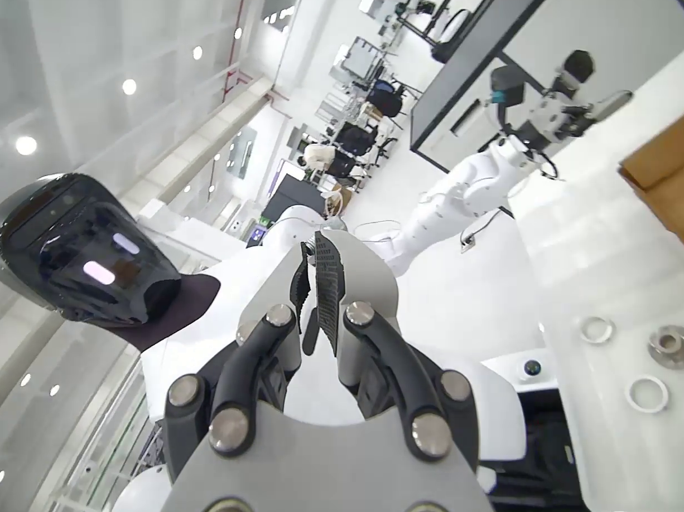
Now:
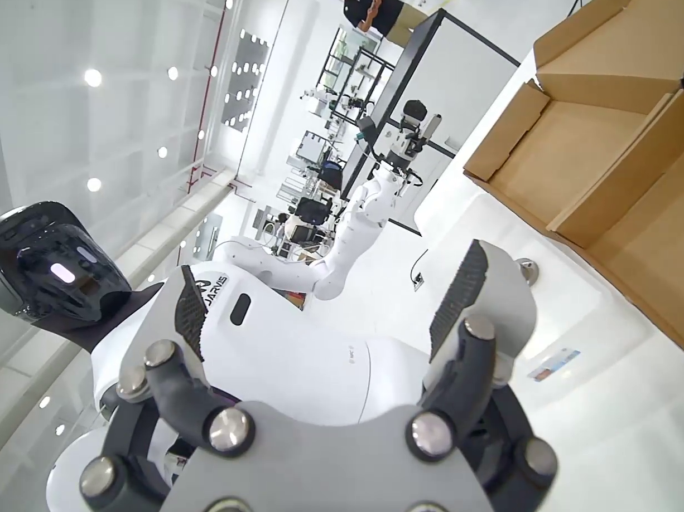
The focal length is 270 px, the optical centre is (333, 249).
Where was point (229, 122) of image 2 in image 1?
[269, 19]
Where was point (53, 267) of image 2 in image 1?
[86, 265]
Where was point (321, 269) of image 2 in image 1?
[386, 249]
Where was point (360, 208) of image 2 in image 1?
[460, 192]
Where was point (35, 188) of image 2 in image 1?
[71, 89]
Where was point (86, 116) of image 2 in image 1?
[117, 6]
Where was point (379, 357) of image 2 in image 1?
hidden
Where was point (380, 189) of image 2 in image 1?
[496, 173]
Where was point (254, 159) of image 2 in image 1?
[294, 66]
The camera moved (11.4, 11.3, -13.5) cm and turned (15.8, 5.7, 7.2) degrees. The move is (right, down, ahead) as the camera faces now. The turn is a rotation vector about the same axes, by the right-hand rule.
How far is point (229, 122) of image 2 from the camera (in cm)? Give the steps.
Same point in image 1: (269, 19)
Lens distortion: too large to triangulate
Depth by eye ≈ 648.7 cm
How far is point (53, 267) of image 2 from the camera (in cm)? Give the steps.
Same point in image 1: (86, 265)
Lens distortion: too large to triangulate
Depth by eye ≈ 40.7 cm
